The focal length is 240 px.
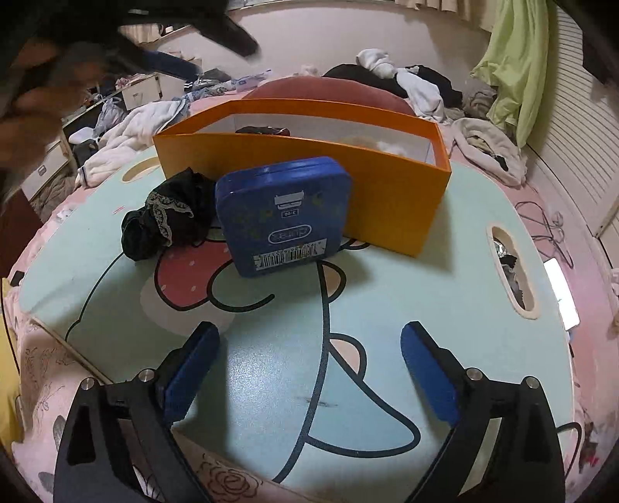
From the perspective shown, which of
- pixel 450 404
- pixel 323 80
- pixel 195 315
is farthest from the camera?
pixel 323 80

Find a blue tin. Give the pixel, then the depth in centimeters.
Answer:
[286, 217], 11.5 centimeters

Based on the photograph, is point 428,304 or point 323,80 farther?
point 323,80

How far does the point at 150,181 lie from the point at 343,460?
1.086 ft

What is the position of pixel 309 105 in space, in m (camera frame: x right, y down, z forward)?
(0.001, -0.159, 0.209)

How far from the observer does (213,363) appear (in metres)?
0.11

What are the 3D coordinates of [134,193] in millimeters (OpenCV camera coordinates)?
(-214, -81, 227)

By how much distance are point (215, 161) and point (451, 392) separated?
0.19 meters

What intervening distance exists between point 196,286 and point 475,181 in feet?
1.04

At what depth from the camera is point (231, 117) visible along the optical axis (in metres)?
0.25

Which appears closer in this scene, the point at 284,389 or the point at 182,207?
the point at 284,389

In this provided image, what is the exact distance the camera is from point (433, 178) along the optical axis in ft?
0.35

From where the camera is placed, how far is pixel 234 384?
10.1cm

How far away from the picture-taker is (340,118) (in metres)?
0.21

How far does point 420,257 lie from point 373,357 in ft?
0.27

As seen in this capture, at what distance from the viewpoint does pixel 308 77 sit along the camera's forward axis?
1.069ft

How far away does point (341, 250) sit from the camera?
0.16 meters

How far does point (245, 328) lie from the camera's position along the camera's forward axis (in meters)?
0.12
